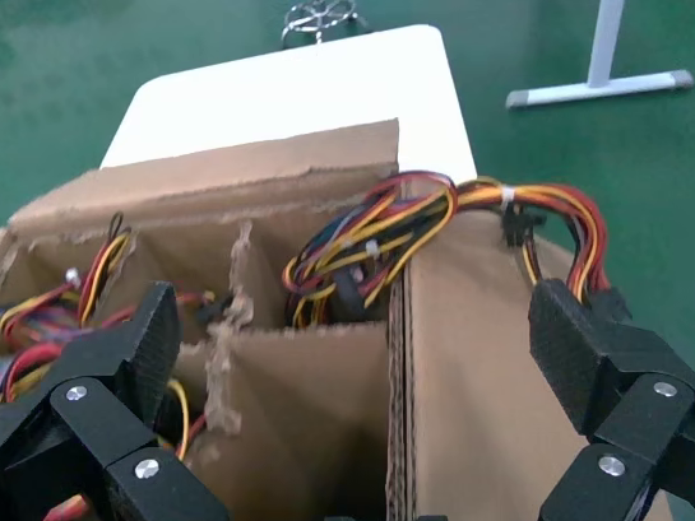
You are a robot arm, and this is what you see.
Which one is farther, camera-wise: the surface at (607, 126) or the surface at (515, 419)?
A) the surface at (607, 126)
B) the surface at (515, 419)
Answer: A) the surface at (607, 126)
In three-dimensional space, how far apart are the surface at (402, 359) and the surface at (653, 293)?
A) 1.29 metres
B) 2.73 metres
C) 1.87 metres
Answer: A) 1.29 metres
Has the surface at (295, 61) got more than 2 metres of space between it and the camera?
A) No
B) Yes
Answer: A) No
